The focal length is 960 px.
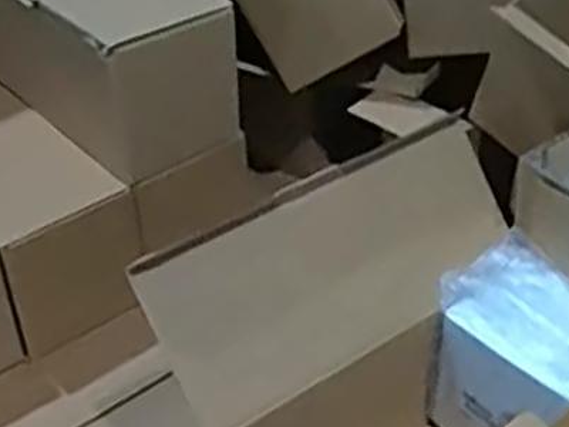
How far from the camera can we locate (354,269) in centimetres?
49.2

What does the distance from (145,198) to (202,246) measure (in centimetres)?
17.1

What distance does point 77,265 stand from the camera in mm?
611

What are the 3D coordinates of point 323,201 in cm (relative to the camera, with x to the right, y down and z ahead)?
(2.0, -0.6, 48.7)

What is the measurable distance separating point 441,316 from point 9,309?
26.7 centimetres

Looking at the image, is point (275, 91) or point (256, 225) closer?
point (256, 225)

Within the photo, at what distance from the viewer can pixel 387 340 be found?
0.496 meters

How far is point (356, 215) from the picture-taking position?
495 mm

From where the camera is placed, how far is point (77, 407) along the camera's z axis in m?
0.585

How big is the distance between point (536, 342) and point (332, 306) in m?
0.106

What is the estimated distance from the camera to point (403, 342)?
1.643ft

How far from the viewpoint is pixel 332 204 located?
1.604 ft

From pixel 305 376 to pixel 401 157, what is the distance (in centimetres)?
12.8

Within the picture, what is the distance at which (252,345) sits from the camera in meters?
0.460

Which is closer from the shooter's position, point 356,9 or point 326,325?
point 326,325

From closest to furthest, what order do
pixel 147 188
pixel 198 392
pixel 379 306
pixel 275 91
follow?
1. pixel 198 392
2. pixel 379 306
3. pixel 147 188
4. pixel 275 91

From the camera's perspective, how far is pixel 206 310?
0.452 meters

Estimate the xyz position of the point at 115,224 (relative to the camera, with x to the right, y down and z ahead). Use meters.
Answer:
(-0.106, 0.007, 0.612)

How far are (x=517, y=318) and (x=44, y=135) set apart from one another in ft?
1.112

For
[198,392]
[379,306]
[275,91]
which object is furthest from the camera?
[275,91]

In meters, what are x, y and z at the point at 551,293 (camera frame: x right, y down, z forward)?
(0.139, 0.042, 0.498)

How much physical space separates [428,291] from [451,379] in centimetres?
5.5

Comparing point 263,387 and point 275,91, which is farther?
point 275,91
